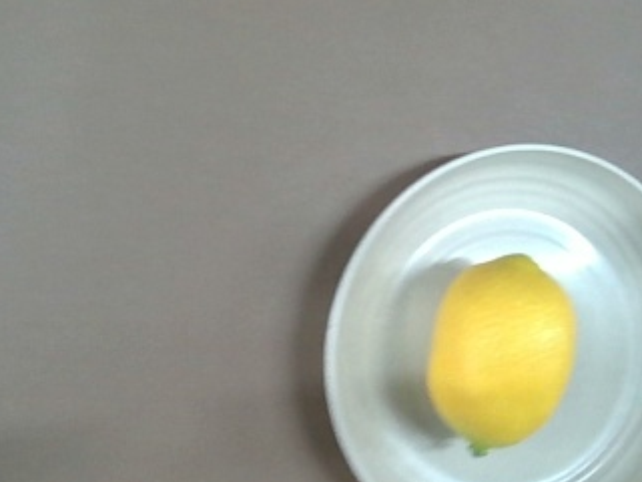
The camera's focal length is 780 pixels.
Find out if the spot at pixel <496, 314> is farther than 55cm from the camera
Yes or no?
no
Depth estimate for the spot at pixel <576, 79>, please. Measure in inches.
Maybe 15in.
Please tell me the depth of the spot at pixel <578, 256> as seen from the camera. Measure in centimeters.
Looks like 38cm.
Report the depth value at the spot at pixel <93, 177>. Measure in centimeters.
34cm or so.
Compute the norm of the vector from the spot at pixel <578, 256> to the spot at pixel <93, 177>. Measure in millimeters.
Just about 231mm.
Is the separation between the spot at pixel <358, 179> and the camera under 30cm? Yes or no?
no
